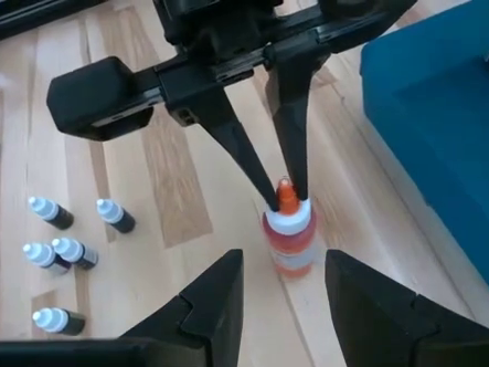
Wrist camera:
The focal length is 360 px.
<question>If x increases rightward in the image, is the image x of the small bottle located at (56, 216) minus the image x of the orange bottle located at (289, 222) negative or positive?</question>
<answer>negative</answer>
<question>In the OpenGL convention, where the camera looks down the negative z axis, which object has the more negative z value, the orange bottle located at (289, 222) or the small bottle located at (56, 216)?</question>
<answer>the small bottle</answer>
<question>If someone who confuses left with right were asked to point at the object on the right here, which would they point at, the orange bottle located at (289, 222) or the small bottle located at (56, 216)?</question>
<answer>the small bottle</answer>
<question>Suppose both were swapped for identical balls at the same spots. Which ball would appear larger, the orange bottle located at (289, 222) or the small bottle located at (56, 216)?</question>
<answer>the orange bottle</answer>
